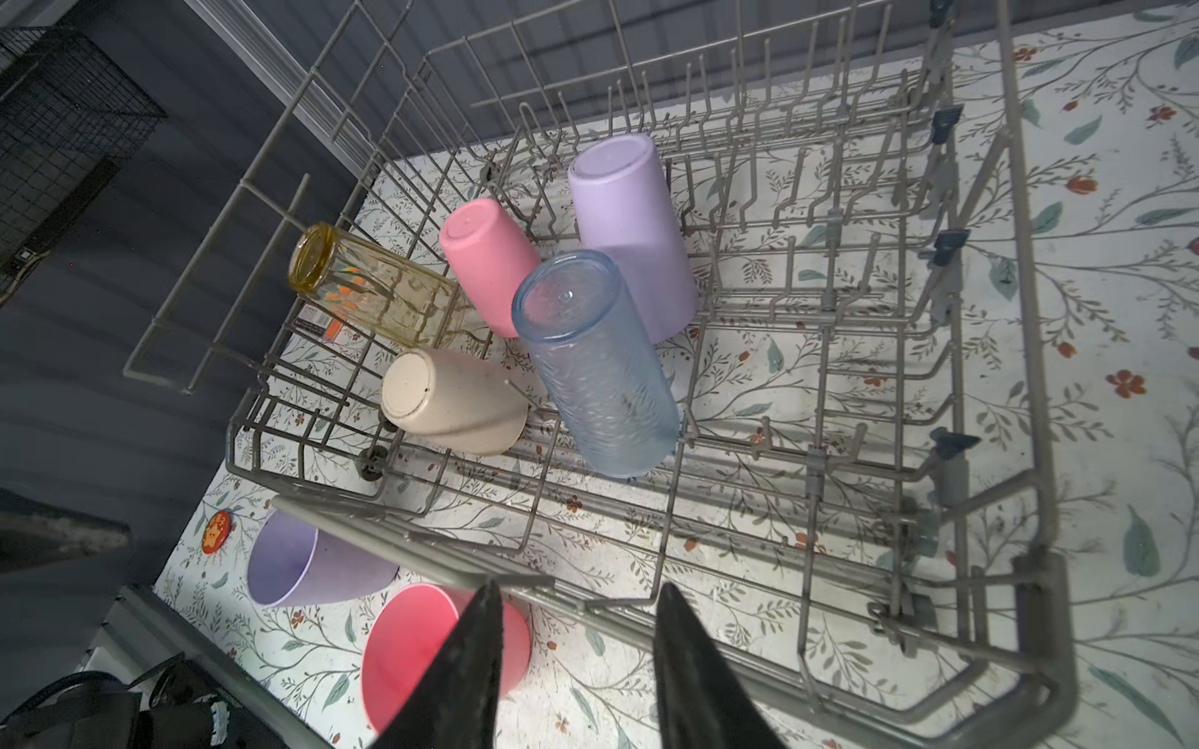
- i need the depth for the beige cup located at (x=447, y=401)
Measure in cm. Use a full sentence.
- The beige cup located at (x=447, y=401) sits 29.7 cm from the camera.
